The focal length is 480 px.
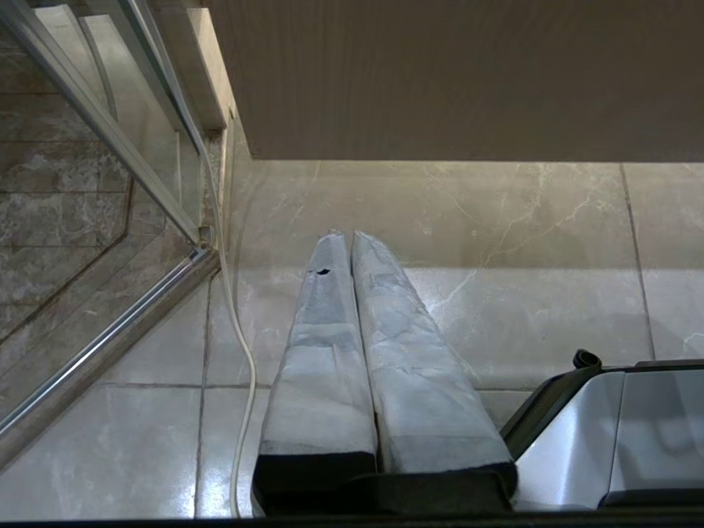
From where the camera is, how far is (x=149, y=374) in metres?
0.53

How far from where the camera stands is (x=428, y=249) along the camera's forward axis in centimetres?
59.4

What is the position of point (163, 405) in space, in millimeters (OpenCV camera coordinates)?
(-215, 161, 527)

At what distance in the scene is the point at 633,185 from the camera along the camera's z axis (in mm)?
629

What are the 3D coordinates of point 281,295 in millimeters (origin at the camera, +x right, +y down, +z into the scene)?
(-85, 37, 569)

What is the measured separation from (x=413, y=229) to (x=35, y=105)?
1.684 ft

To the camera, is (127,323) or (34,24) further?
(127,323)

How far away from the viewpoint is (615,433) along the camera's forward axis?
35.9 cm

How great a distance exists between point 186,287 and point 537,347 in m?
0.41

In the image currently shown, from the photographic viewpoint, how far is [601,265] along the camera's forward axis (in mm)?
603

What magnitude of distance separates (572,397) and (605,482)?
5.9 cm

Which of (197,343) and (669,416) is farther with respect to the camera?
(197,343)

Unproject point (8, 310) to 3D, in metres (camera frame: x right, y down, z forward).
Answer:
(-0.401, 0.054, 0.521)

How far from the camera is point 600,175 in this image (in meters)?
0.63

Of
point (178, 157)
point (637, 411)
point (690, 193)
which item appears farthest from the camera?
point (690, 193)

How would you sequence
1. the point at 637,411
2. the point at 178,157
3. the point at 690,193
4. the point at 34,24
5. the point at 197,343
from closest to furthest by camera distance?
the point at 34,24 < the point at 637,411 < the point at 178,157 < the point at 197,343 < the point at 690,193

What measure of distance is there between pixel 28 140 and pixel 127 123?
341mm

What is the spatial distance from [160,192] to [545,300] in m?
0.45

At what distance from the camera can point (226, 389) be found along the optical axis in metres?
0.54

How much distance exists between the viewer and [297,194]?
601 millimetres

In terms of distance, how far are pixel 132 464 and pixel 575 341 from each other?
1.679ft

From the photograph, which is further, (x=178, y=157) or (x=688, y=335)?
(x=688, y=335)

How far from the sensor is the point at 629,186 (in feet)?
2.06
